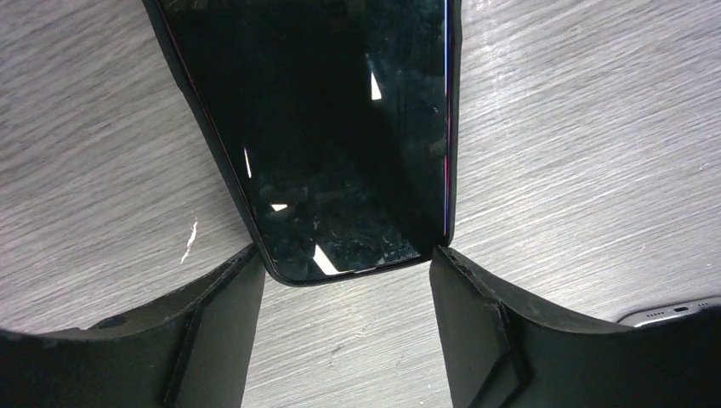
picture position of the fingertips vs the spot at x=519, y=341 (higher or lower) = higher
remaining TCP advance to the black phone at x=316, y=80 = 1.1 centimetres
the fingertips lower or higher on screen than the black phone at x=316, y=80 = lower
